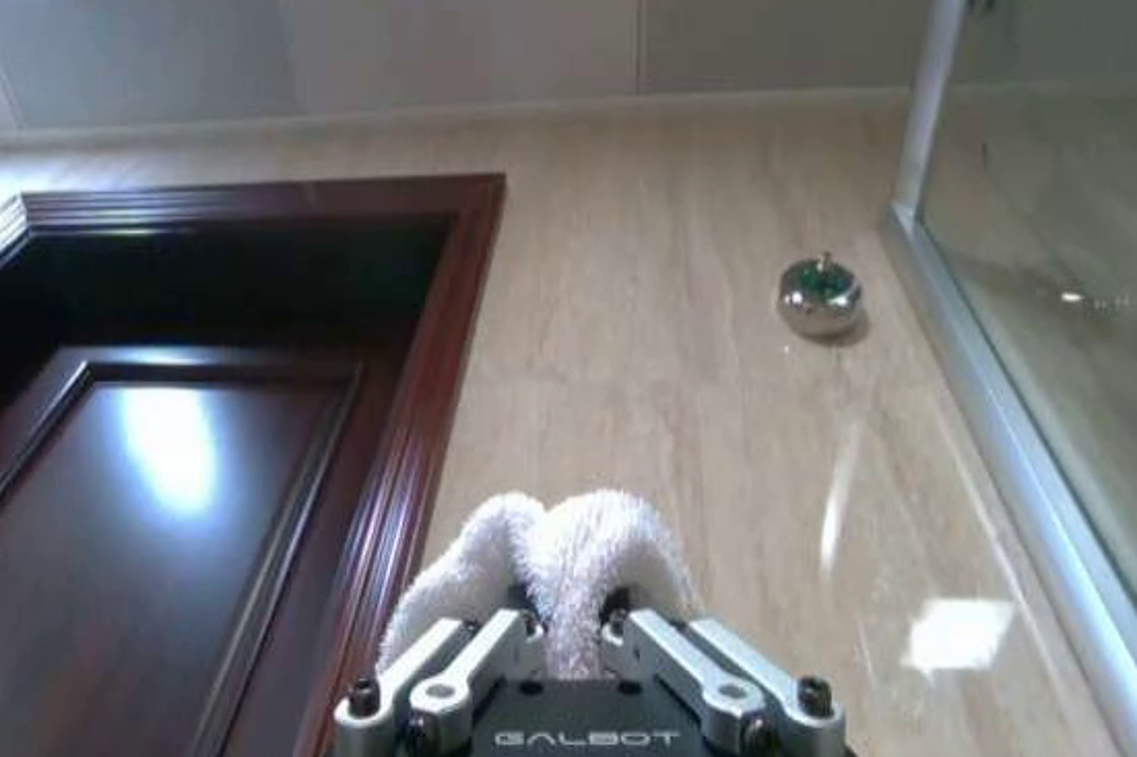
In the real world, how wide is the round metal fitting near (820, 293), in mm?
Around 89 millimetres, I'd say.
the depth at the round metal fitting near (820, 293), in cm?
74.5 centimetres from the camera.
